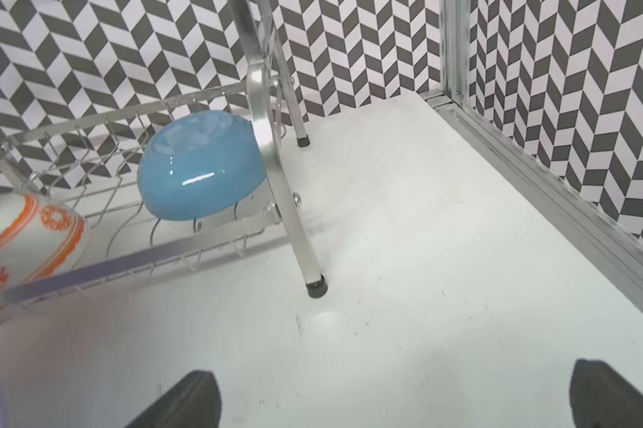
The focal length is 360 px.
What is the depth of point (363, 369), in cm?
23.6
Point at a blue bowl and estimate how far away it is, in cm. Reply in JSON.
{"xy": [201, 169], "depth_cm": 28.8}
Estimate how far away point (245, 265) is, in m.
0.316
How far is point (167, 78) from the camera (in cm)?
46.4
